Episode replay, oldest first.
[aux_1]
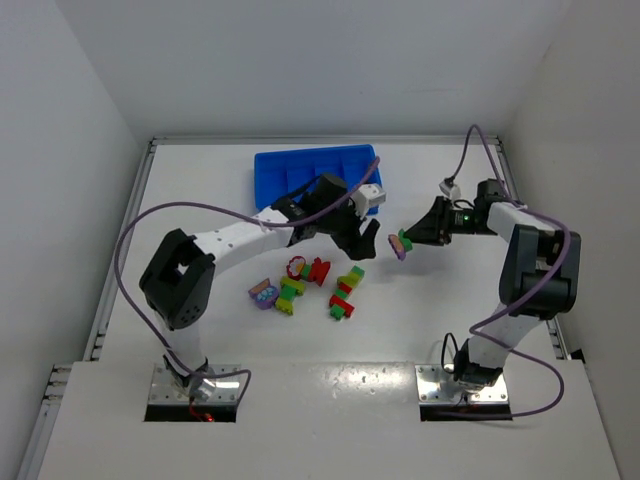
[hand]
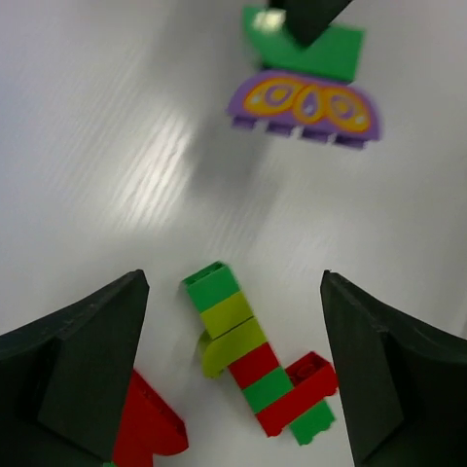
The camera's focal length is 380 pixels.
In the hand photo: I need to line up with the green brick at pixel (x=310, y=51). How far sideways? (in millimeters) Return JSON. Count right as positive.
{"right_mm": 30}
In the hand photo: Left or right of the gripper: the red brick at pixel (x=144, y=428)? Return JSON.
{"value": "left"}
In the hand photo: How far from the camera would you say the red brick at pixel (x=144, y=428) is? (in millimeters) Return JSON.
{"value_mm": 232}
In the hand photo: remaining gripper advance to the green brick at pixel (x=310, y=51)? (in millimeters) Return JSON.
{"value_mm": 61}
